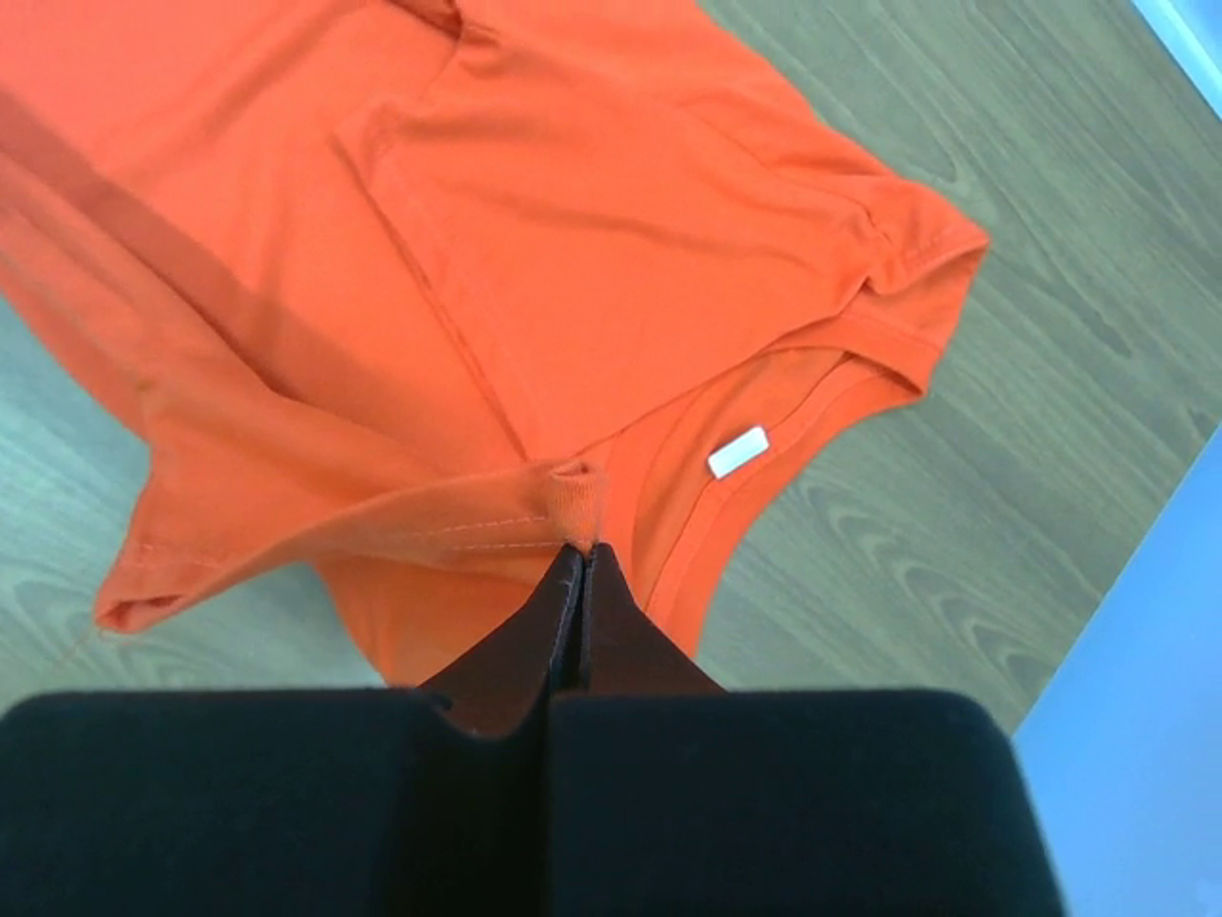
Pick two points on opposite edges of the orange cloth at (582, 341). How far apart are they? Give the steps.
Actual size: about 35.0 cm
Opposite edges: (44, 341), (946, 341)
Size in pixels = 946 - 44 = 902 px
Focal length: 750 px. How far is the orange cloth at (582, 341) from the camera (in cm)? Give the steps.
Distance = focal length * actual size / size in pixels = 750 * 35.0 / 902 = 29.1 cm
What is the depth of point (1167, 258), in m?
0.39
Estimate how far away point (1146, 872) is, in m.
0.33
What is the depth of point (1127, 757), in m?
0.37
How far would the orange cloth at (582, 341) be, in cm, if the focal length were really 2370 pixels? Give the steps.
Distance = focal length * actual size / size in pixels = 2370 * 35.0 / 902 = 92.0 cm
